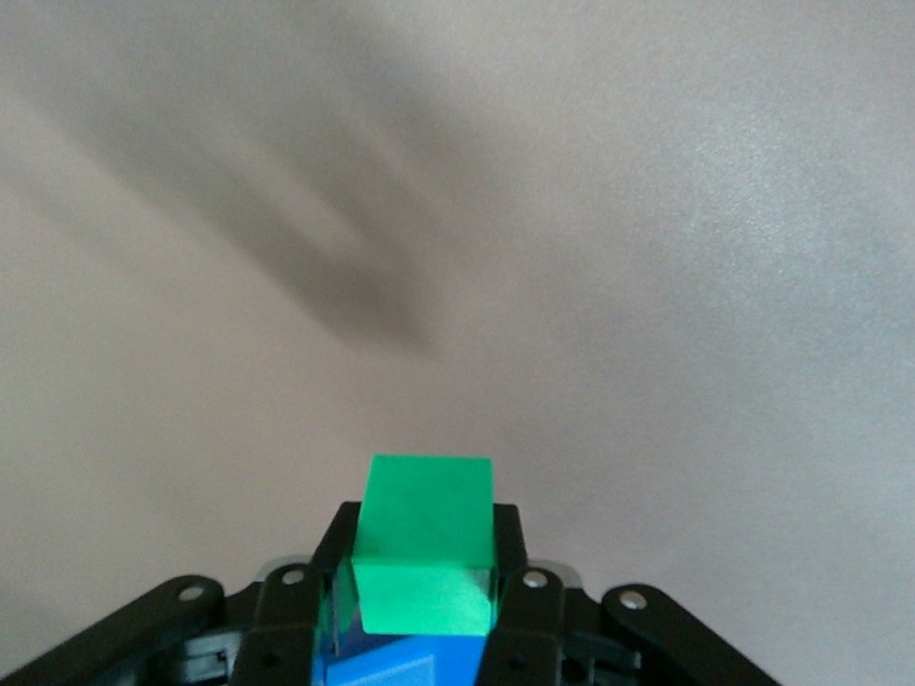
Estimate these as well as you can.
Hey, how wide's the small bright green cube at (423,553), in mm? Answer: 34 millimeters.
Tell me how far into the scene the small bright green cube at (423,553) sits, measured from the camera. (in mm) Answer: 135 millimeters.
